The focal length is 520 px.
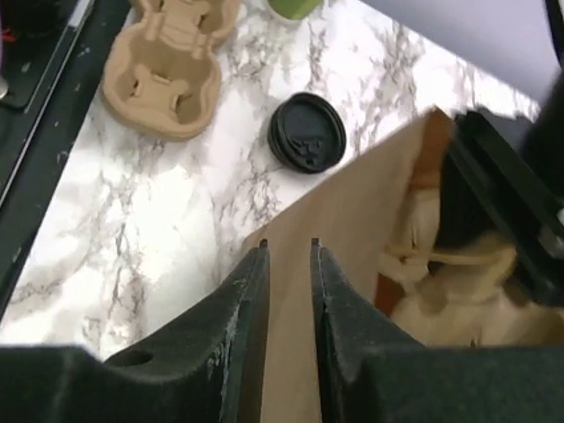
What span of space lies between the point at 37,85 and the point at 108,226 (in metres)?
0.151

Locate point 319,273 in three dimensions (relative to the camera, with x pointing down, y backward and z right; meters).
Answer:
(0.014, -0.123, 0.009)

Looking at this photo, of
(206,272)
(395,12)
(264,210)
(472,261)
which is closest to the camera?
(472,261)

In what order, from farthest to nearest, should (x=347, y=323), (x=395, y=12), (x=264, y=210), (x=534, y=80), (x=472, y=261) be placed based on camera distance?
(x=534, y=80) → (x=395, y=12) → (x=264, y=210) → (x=472, y=261) → (x=347, y=323)

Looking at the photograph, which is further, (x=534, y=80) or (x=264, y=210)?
(x=534, y=80)

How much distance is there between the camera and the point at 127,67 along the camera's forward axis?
1.604 ft

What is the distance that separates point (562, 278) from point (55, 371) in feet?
0.563

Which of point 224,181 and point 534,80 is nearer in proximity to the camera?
point 224,181

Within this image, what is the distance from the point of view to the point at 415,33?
0.765 m

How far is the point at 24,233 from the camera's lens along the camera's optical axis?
1.528ft

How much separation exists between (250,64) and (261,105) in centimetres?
5.4

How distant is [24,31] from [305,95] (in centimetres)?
28.9

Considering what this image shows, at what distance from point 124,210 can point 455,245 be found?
1.156 feet

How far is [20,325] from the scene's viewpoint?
0.443m

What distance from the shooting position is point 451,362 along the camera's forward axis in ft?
0.109

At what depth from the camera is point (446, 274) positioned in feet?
0.821

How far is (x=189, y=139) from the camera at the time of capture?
0.507 metres

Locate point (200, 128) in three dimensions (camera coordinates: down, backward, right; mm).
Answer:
(-79, -496, -77)

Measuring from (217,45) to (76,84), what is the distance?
0.146m

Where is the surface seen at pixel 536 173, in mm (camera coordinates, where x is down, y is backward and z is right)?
(-13, -178, 89)

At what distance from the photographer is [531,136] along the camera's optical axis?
0.193 meters

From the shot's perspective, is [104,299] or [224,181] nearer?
[104,299]

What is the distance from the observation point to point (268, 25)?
646 mm
